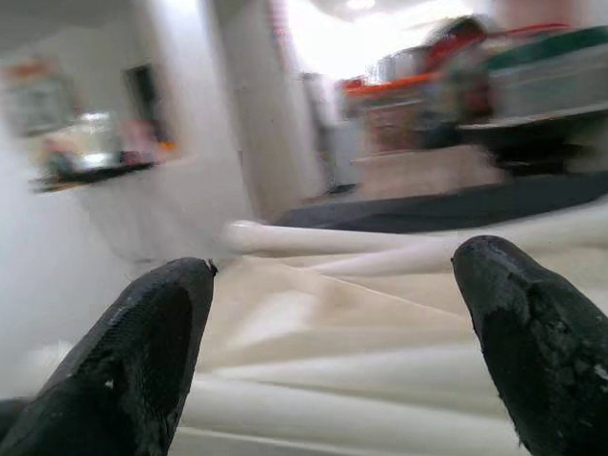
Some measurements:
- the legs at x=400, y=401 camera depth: 23.1 cm
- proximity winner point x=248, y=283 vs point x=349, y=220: Point x=248, y=283
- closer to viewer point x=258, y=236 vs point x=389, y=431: Point x=389, y=431
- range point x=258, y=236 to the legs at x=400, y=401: 35.5 cm
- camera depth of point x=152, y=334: 6.9 cm
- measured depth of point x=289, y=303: 44.3 cm
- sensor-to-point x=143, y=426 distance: 6.7 cm
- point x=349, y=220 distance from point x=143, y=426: 67.6 cm
